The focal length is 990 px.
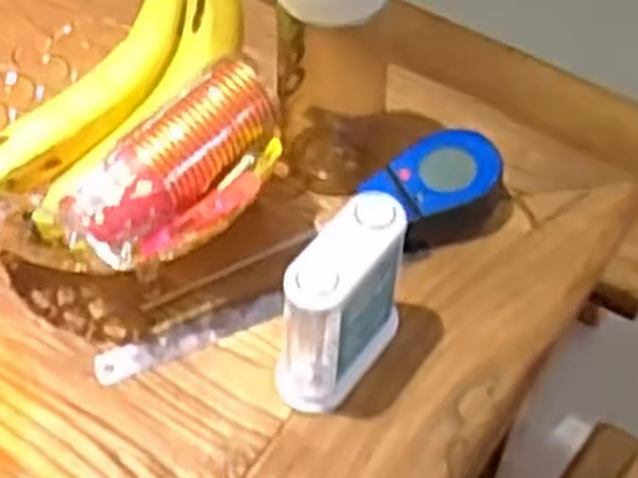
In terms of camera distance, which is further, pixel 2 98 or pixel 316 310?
pixel 2 98

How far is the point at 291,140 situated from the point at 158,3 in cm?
13.8

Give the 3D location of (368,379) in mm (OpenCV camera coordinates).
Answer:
(29, 83, 586)

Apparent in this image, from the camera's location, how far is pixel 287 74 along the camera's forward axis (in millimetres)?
653

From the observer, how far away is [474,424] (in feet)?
1.891

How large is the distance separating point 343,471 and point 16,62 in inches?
13.07

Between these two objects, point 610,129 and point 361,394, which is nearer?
point 361,394

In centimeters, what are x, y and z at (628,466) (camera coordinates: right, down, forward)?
(26.8, 19.7, 86.8)

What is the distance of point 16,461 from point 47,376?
54 millimetres

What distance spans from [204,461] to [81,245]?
14.0cm

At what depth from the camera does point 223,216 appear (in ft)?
1.859

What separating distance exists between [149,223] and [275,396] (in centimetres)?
12.6

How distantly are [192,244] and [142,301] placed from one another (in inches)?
2.65

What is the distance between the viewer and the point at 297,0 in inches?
21.82

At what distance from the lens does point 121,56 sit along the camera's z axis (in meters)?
0.611

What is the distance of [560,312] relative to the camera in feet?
2.034

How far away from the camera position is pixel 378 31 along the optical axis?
44.85 inches

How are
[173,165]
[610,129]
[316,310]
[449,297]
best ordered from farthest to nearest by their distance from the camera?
[610,129] > [449,297] > [173,165] > [316,310]

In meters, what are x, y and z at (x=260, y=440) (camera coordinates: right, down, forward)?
(-0.034, 0.115, 0.567)

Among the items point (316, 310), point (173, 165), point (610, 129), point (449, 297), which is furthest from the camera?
point (610, 129)

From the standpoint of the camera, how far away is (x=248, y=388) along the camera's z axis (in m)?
0.585

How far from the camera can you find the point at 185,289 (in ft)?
2.038
